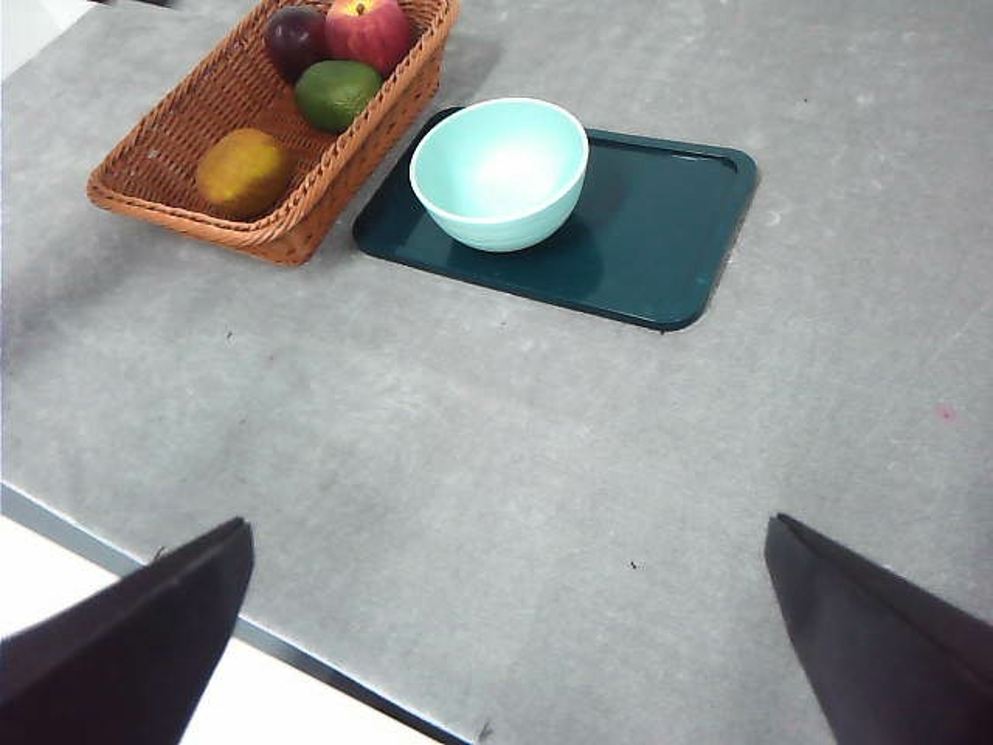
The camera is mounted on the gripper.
Question: From the wrist camera, does the tray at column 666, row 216 show up left or right of the gripper?
Answer: right

Question: How far past the fingertips, in the pointing direction, is the tray, in inches? A rough figure will do.
Answer: 15

